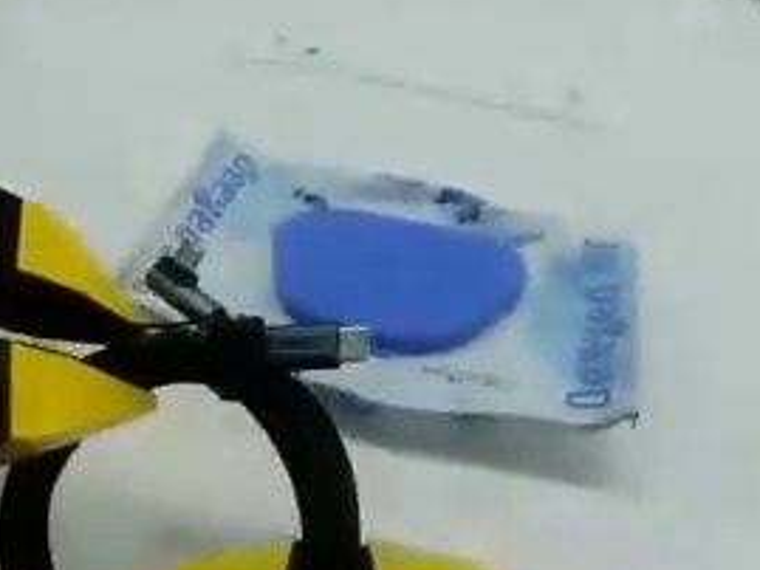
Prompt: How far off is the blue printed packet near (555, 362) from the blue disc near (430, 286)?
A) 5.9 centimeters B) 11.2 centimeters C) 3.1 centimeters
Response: A) 5.9 centimeters

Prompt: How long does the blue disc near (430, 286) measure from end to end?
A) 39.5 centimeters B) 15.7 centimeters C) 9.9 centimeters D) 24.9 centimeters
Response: C) 9.9 centimeters

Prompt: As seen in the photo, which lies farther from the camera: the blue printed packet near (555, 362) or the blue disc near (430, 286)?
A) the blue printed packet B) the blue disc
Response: B) the blue disc

